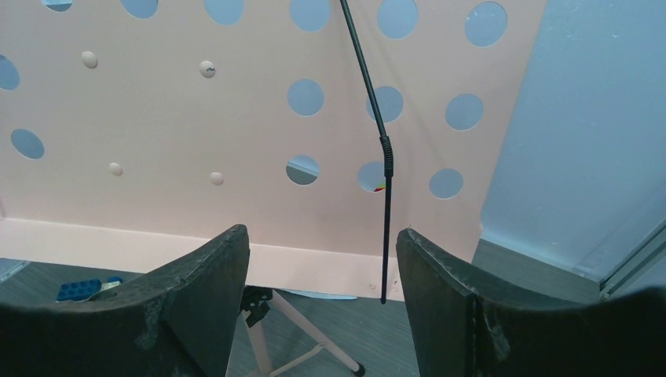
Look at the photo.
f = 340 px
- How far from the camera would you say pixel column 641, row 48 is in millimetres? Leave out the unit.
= 491
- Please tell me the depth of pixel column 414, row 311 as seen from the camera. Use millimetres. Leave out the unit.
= 120
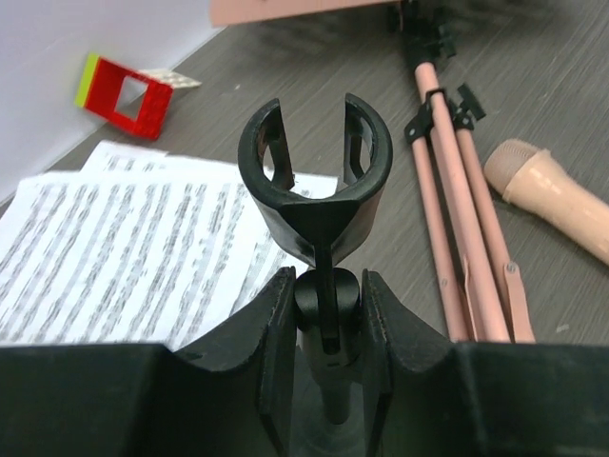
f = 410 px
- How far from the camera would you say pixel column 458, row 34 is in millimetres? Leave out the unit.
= 468
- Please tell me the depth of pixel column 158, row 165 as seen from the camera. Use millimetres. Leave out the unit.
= 456
